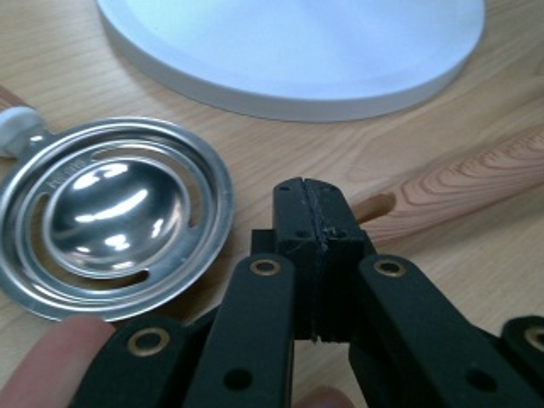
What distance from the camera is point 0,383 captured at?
96 mm

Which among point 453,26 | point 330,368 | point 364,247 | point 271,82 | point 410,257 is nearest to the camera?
point 364,247

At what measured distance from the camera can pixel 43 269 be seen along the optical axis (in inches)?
4.02

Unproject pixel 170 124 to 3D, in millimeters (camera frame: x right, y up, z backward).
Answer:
(-36, 28, -131)

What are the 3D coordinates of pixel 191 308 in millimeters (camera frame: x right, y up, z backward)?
(-25, -32, -112)

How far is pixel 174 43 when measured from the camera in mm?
159

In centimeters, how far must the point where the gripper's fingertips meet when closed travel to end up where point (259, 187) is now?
2.9

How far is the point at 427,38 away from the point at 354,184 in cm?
9.2

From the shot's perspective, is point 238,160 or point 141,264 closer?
point 141,264

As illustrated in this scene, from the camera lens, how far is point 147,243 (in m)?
0.11

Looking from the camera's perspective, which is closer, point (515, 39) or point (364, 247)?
point (364, 247)

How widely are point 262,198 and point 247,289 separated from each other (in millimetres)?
72

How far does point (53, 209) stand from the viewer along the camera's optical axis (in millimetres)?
112

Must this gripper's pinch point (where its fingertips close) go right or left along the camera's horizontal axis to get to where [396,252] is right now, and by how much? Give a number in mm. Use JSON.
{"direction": "right", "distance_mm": 35}

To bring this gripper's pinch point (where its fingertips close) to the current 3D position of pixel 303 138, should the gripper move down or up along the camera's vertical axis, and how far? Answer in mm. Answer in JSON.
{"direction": "up", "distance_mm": 34}

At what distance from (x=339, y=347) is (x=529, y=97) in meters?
0.15

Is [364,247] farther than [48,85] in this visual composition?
No

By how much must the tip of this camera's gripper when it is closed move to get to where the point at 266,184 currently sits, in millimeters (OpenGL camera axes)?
(-10, 15, -24)

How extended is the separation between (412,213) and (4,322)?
0.13 metres

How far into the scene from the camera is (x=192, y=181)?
0.407 ft

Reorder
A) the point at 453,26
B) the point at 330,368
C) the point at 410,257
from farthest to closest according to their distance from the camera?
1. the point at 453,26
2. the point at 410,257
3. the point at 330,368

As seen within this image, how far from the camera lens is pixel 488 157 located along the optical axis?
0.12 meters

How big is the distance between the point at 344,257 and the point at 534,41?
0.20 meters

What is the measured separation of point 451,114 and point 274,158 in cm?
8.5

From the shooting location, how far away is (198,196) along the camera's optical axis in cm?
12.2

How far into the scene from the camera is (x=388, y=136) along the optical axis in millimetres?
155

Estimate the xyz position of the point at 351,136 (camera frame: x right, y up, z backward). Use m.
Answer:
(0.033, 0.028, -0.153)
